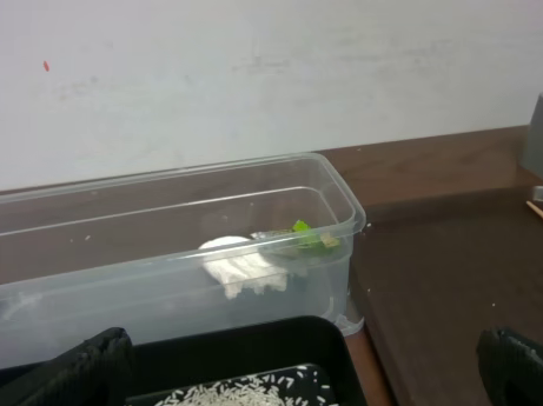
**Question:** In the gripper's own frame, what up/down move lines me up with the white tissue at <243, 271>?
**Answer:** Down by 7.7cm

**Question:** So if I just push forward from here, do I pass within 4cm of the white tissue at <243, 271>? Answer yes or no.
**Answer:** No

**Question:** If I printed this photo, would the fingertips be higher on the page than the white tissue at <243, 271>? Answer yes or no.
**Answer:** No

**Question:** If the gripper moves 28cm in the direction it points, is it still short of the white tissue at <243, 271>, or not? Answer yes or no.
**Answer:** No

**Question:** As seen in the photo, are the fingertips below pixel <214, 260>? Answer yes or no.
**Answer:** Yes

